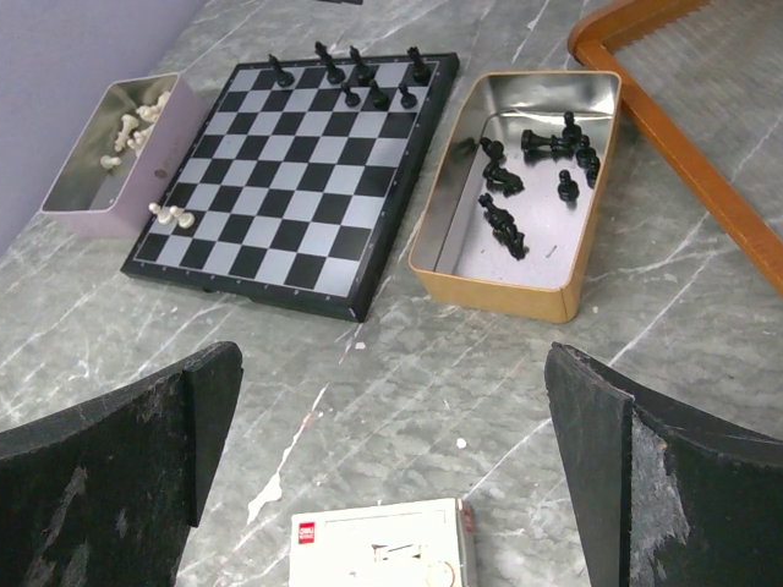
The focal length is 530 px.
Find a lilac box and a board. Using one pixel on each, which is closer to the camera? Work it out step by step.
Lilac box: at (94, 184), depth ≈ 62.8 cm
Board: at (293, 182), depth ≈ 50.4 cm
Comparison: 50.4 < 62.8
Closer to the camera: board
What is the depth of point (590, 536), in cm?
11.3
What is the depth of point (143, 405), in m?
0.098
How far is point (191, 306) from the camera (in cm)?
50.0
